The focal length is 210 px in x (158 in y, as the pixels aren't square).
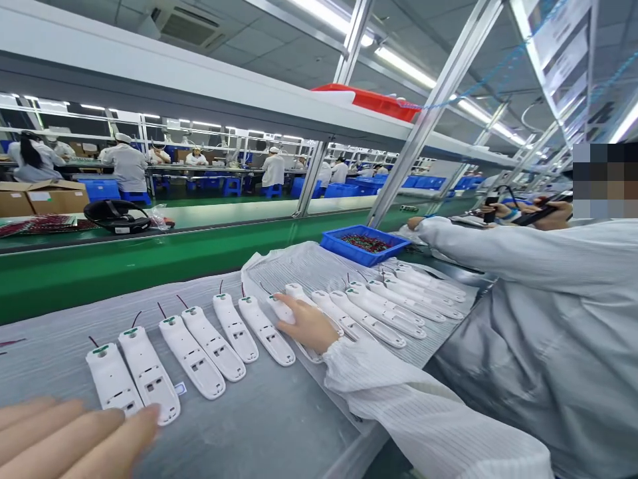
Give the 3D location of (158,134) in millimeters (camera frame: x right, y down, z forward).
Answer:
(-2615, -2415, 2854)

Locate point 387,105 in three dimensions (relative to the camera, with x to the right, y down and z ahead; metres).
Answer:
(0.170, -0.478, 0.657)

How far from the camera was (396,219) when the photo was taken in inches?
73.12

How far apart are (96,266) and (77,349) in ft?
0.844

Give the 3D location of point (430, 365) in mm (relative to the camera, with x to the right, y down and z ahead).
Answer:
(286, 465, 735)

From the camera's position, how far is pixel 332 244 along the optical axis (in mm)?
689

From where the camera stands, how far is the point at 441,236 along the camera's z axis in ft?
2.553

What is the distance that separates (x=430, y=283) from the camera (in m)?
0.657

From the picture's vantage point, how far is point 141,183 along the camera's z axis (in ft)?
8.093

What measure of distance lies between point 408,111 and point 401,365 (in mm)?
818

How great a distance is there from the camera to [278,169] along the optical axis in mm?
4300

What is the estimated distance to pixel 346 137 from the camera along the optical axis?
36.15 inches

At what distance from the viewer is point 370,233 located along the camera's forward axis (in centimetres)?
86.4

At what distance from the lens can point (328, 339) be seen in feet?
1.059

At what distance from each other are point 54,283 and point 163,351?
299 mm

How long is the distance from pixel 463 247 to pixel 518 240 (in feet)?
0.319
